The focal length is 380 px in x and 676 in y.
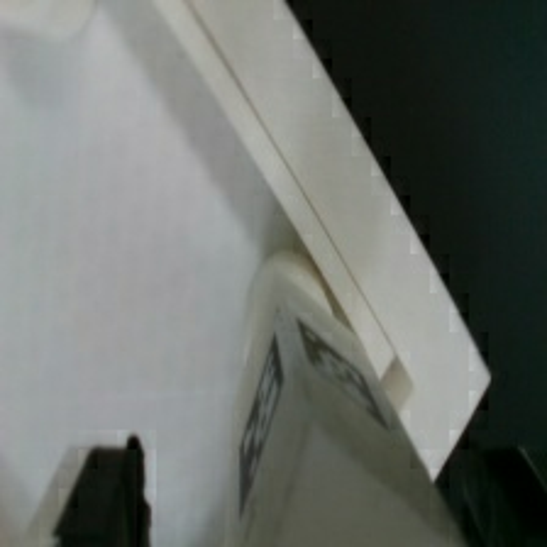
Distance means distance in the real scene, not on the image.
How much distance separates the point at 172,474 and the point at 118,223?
6.1cm

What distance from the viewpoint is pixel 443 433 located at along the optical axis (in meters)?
0.137

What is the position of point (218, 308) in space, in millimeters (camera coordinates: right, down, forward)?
(-23, 9, 153)

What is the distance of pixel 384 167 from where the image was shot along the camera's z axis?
0.152 meters

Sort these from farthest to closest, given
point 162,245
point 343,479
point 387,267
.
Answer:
point 162,245
point 387,267
point 343,479

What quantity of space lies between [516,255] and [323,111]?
0.309 feet

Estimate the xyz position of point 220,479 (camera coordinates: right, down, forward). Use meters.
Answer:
(-0.023, 0.049, 0.160)

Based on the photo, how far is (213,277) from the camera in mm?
152

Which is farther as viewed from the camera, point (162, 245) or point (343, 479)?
point (162, 245)

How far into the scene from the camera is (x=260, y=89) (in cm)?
12.1

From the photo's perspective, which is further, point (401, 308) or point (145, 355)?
point (145, 355)

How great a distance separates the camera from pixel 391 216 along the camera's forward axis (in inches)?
5.02

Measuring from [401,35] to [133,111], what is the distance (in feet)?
0.336

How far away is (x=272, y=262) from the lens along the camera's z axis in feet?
0.464

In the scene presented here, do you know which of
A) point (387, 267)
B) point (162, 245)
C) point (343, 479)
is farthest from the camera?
point (162, 245)

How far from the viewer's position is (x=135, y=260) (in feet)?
0.491

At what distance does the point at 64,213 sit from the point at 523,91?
180mm

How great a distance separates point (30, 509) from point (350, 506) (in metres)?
0.151

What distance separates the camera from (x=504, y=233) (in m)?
0.158

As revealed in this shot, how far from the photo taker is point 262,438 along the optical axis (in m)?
0.080

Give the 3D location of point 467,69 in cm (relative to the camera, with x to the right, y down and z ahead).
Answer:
(7.4, -4.3, 15.0)

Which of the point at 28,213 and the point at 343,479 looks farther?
the point at 28,213

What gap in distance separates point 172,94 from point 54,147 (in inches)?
1.78
